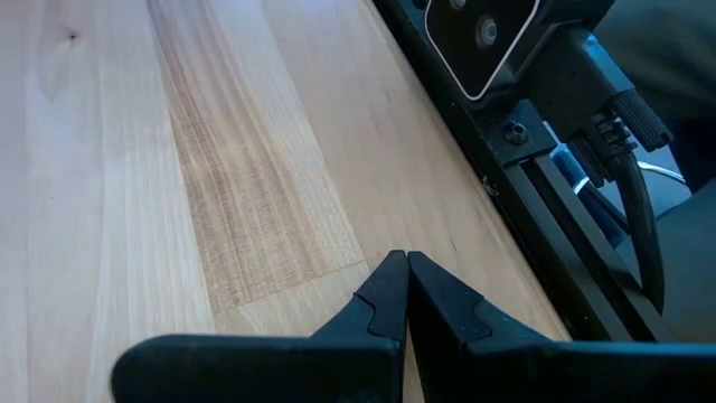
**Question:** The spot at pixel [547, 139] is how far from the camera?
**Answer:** Approx. 12.9 centimeters

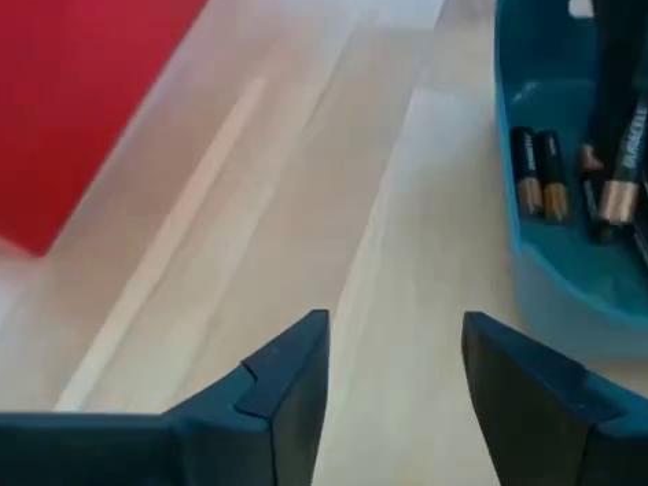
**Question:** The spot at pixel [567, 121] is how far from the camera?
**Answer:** Approx. 19.6 centimeters

